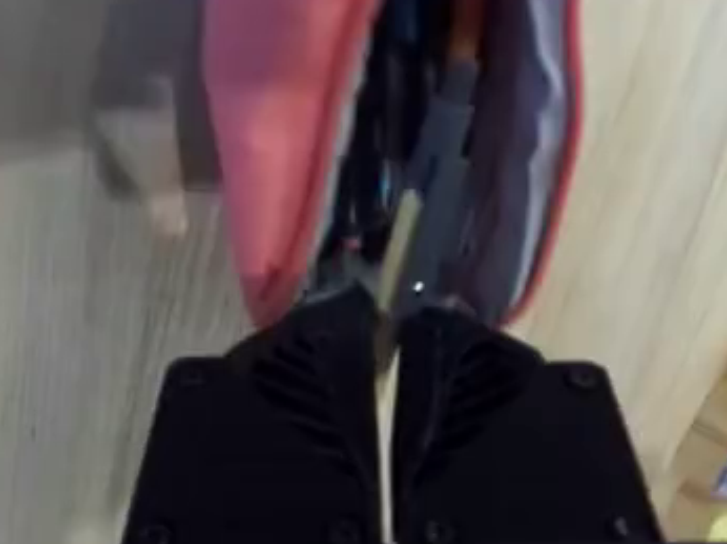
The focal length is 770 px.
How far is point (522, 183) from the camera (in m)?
0.222
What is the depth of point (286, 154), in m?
0.204
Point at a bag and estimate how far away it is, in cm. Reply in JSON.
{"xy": [389, 40], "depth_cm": 24.4}
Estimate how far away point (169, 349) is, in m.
0.287
